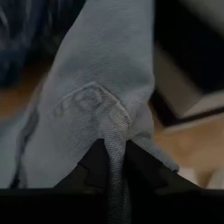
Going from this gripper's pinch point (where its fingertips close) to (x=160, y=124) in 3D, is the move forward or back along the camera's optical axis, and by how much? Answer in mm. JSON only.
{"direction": "forward", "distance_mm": 226}

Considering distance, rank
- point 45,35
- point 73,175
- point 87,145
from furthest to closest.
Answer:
point 45,35
point 87,145
point 73,175

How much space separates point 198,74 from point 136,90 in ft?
0.36

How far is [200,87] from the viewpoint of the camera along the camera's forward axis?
0.20m

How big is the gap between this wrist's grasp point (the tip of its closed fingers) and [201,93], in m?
0.13

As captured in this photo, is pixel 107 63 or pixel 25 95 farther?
pixel 25 95

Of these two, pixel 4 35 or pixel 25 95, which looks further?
pixel 25 95

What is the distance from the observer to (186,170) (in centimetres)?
31.4

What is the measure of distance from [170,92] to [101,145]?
0.18m

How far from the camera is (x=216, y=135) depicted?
1.125 feet

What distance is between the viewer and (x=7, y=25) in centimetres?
27.8

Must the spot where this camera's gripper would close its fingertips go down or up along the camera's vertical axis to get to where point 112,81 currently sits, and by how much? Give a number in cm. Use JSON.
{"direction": "up", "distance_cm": 3.5}

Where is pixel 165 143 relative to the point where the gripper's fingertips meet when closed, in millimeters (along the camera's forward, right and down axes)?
(220, 81, 32)

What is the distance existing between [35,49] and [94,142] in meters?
0.26

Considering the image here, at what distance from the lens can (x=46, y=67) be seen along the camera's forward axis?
373mm

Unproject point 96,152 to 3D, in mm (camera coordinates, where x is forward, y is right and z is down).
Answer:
(87, -7, 17)

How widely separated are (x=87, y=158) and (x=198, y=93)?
6.24 inches

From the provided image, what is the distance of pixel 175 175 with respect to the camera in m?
0.07

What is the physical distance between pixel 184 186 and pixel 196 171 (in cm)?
28.1

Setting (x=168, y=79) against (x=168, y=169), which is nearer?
(x=168, y=169)

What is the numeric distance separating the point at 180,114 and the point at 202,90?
0.212 ft

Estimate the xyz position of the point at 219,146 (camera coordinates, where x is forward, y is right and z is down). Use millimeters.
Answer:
(335, 169, 55)

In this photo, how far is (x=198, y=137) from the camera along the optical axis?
0.34 metres

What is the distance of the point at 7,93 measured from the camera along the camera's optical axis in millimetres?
346

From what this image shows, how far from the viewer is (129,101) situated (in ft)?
0.33

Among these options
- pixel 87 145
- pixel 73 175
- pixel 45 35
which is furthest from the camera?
pixel 45 35

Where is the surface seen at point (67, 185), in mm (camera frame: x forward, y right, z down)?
(60, -13, 22)
